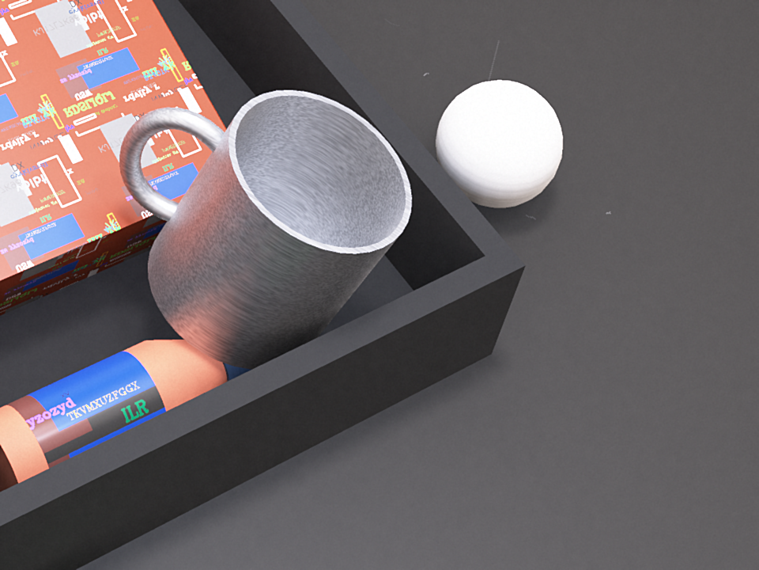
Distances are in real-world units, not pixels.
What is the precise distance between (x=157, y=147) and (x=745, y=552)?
0.343 m

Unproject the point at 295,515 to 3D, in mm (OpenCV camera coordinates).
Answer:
(-39, 107, 867)

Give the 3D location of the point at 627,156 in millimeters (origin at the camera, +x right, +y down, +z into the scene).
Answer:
(138, -71, 1037)

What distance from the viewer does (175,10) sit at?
104.0cm

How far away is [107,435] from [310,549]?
109 mm

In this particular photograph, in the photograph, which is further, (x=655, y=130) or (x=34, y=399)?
(x=655, y=130)

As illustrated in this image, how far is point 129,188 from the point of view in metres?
0.855

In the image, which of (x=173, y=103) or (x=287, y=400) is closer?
(x=287, y=400)

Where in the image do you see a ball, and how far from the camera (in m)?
(500, 143), 0.947 m

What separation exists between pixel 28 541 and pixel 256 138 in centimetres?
21.1

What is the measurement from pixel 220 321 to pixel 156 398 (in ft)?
0.149

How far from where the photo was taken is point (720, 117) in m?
1.067

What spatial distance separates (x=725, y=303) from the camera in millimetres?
986

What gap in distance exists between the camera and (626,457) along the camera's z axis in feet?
3.012

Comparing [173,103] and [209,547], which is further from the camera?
[173,103]

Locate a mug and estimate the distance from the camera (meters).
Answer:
(246, 254), 0.807 meters

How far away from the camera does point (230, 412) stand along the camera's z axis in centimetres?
80.6

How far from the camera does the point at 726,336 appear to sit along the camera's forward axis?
3.193 ft

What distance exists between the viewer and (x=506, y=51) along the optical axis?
1069 mm
